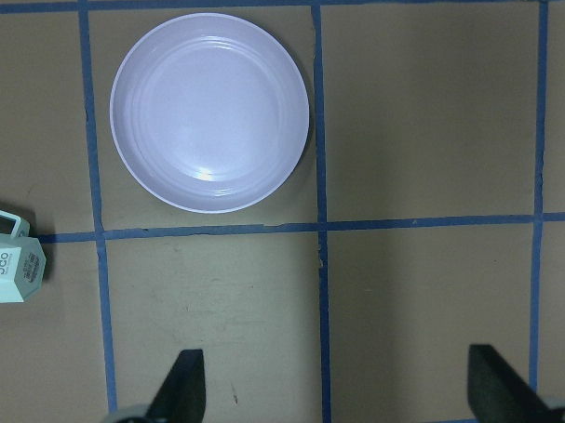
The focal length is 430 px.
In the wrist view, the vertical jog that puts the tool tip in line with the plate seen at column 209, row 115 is 4.5 inches up.
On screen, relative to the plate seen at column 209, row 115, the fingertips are lower.
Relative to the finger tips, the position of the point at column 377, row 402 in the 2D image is lower.
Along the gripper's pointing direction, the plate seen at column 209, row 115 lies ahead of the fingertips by 12.1 inches.
